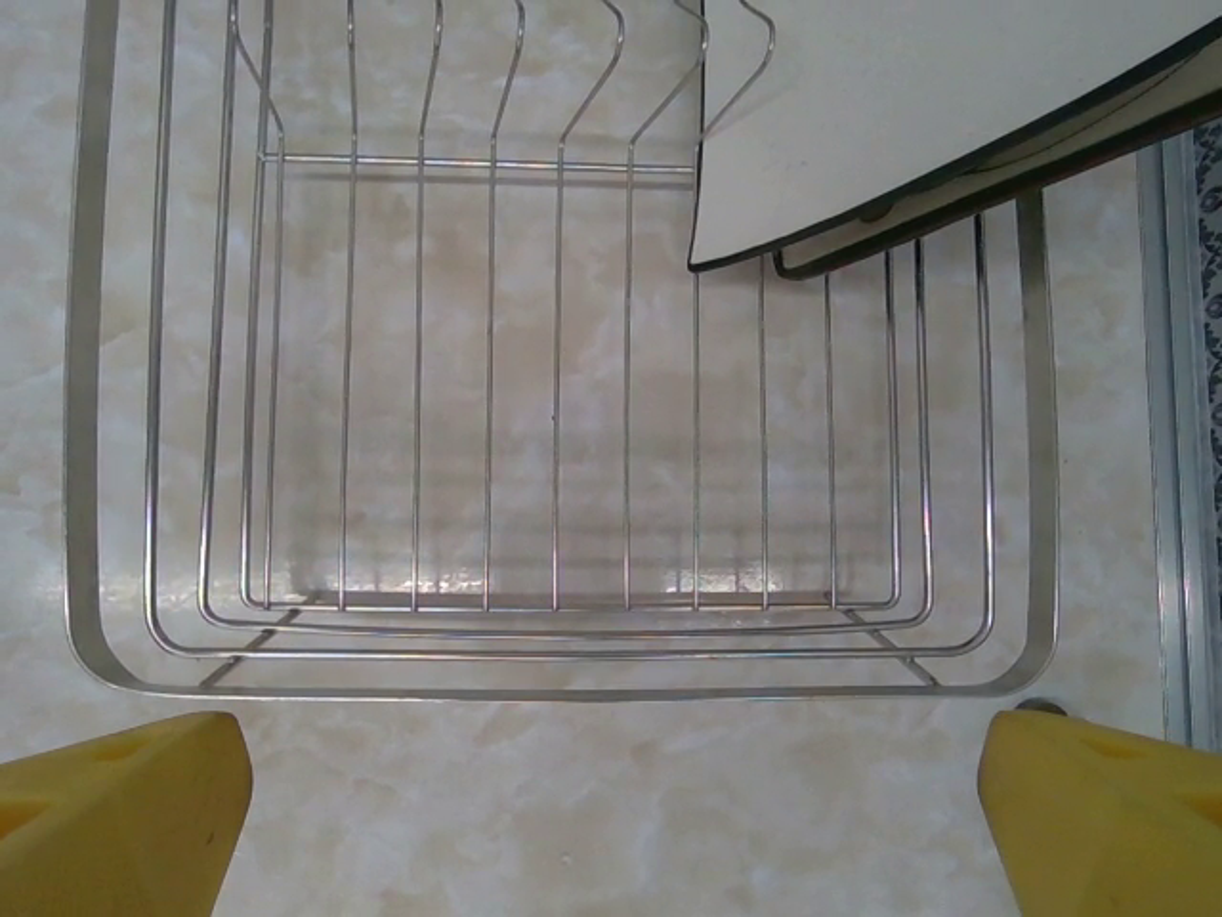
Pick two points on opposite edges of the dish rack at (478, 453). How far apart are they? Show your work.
Actual size: about 31.9 cm
Edges: (67, 350), (1051, 350)
Apparent size = 1051 - 67 = 984 px
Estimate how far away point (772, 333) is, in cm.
35.7
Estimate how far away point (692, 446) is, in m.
0.351
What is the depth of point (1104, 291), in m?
0.368
